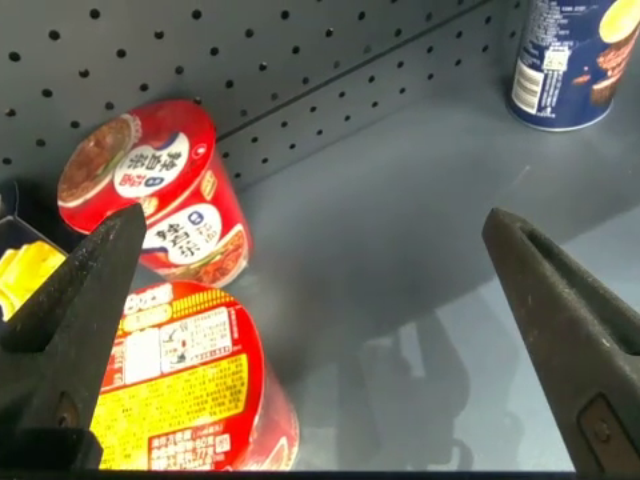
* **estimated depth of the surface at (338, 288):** 11.3 inches
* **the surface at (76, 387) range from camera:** 3.1 inches
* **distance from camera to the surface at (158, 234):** 9.0 inches
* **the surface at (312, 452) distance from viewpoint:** 9.2 inches
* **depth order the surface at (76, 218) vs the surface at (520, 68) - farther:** The surface at (520, 68)
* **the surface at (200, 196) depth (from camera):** 9.1 inches
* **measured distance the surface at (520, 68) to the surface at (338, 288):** 7.4 inches
